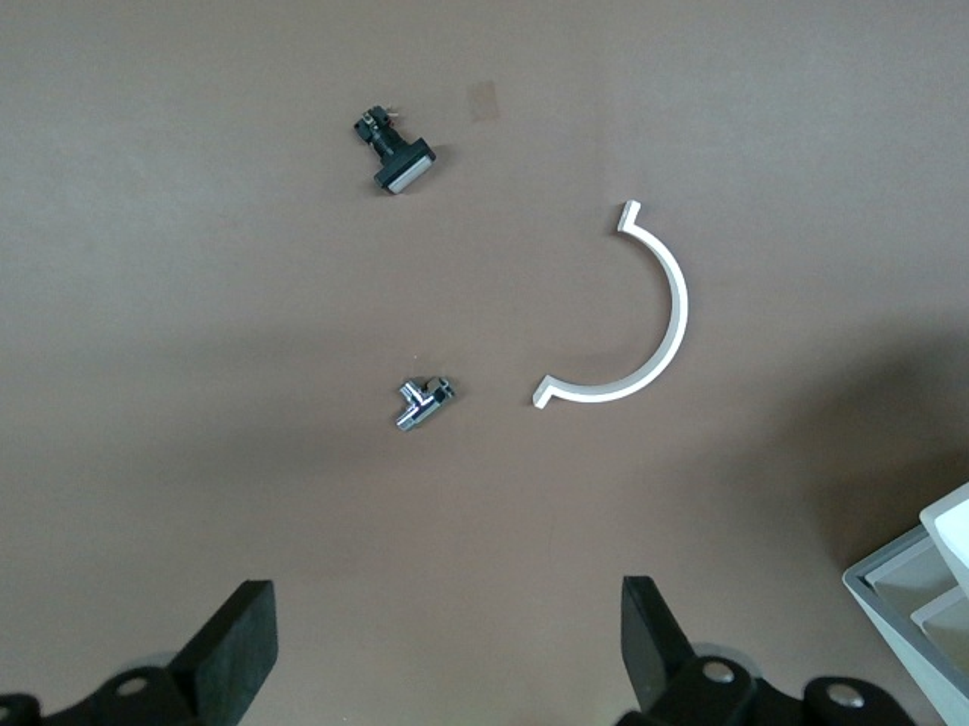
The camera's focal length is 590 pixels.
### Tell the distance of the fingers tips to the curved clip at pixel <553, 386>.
Close to 364 millimetres.

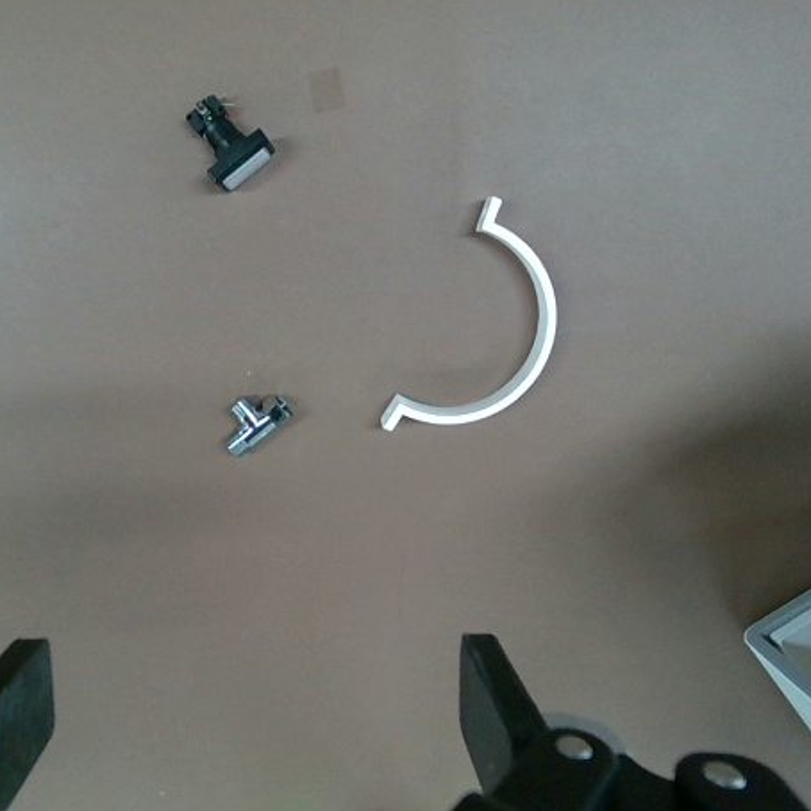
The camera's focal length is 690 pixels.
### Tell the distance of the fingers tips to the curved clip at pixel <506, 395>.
Close to 418 millimetres.

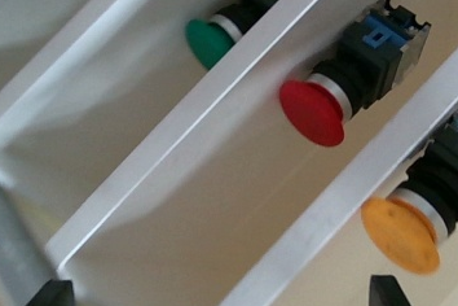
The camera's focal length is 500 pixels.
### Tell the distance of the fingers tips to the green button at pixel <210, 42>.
Close to 141 millimetres.

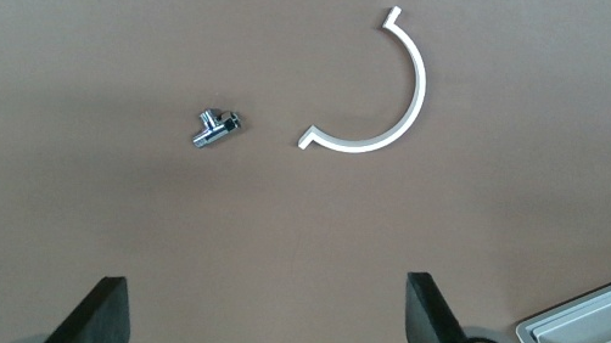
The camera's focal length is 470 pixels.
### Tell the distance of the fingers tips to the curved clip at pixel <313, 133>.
Close to 387 millimetres.

